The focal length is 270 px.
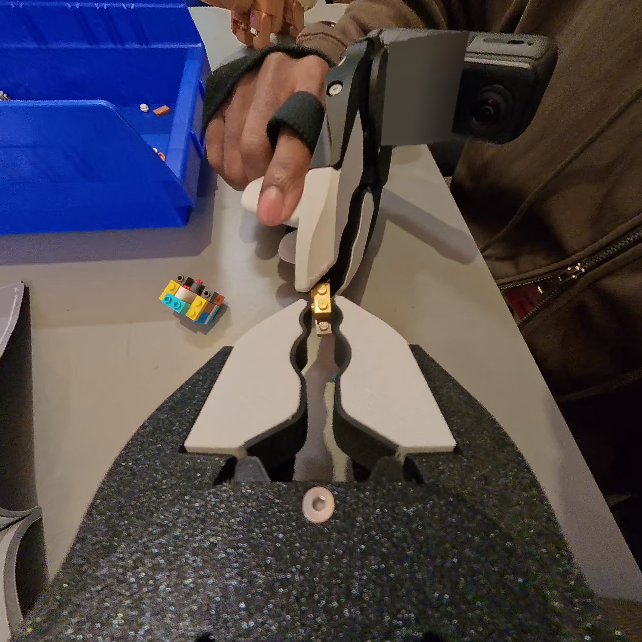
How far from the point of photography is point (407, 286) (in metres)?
0.222

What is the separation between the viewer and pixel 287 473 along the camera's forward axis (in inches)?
6.46

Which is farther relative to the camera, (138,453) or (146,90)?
(146,90)

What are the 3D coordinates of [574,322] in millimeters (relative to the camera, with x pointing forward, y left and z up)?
(214, -202, -1)

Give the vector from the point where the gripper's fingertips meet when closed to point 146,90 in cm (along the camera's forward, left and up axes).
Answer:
(15.3, 19.2, 24.5)

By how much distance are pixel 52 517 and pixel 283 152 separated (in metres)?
0.233

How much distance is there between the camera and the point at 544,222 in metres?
0.227

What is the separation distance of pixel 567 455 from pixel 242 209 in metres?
0.311

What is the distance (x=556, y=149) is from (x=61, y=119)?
33.1 cm

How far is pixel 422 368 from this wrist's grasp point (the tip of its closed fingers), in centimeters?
7.2

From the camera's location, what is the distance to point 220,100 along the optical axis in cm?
16.0

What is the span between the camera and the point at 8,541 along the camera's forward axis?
13.2 cm

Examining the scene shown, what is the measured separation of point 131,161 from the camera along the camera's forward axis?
6.84 inches

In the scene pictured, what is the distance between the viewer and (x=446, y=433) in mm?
66

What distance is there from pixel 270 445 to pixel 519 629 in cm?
5.2

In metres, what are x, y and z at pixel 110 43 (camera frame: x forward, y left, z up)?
(0.264, 0.206, 0.271)

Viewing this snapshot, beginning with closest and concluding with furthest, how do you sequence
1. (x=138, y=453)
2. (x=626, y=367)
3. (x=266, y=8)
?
(x=138, y=453)
(x=626, y=367)
(x=266, y=8)

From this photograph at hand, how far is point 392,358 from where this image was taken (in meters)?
0.089

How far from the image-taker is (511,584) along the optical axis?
0.041 metres

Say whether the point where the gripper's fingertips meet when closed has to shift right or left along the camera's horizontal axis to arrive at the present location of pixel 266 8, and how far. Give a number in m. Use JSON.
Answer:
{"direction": "left", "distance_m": 0.064}

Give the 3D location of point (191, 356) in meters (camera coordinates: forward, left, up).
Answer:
(0.193, 0.093, -0.025)

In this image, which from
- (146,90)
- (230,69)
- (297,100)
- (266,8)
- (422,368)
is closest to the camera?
(422,368)

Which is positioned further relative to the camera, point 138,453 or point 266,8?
point 266,8

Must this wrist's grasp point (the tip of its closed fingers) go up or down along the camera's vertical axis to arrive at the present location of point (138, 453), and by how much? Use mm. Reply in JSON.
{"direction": "down", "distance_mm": 40}

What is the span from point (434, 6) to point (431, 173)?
137mm

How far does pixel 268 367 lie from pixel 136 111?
0.386m

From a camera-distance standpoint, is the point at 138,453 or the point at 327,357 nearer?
the point at 138,453
